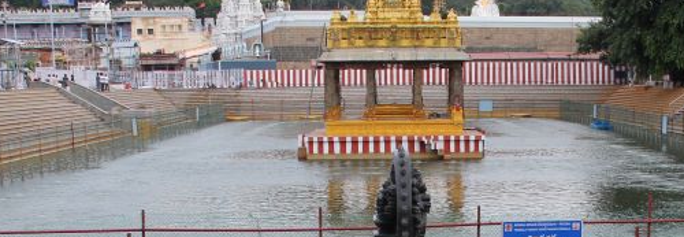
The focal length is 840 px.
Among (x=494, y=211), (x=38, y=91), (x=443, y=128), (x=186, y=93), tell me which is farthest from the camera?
(x=186, y=93)

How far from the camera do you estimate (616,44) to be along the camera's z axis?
168 ft

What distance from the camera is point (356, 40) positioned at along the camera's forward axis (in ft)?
109

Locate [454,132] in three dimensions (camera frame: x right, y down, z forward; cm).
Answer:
(430, 52, 3167)

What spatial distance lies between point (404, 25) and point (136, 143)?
14861 mm

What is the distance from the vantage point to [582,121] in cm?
5228

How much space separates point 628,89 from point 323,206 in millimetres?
44271

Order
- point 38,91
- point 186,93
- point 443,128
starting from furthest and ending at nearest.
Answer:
point 186,93, point 38,91, point 443,128

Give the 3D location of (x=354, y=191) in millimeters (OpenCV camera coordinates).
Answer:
(379, 2003, 23250)

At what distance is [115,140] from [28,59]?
30.6 meters

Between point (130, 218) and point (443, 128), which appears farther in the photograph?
point (443, 128)

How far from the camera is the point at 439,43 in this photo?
33257mm

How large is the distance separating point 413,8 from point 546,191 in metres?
13.2

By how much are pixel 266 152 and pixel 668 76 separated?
30898 mm

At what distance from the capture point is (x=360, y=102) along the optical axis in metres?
62.8

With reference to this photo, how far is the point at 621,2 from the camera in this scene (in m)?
48.3

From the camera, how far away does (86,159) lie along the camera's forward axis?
109 feet

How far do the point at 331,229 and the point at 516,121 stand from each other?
4420 centimetres

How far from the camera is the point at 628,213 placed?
747 inches

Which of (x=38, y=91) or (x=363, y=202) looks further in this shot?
(x=38, y=91)

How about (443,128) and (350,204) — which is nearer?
(350,204)

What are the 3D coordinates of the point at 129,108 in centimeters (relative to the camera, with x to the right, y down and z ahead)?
(-1282, -58, 5249)

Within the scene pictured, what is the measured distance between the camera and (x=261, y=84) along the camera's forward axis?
6627 cm
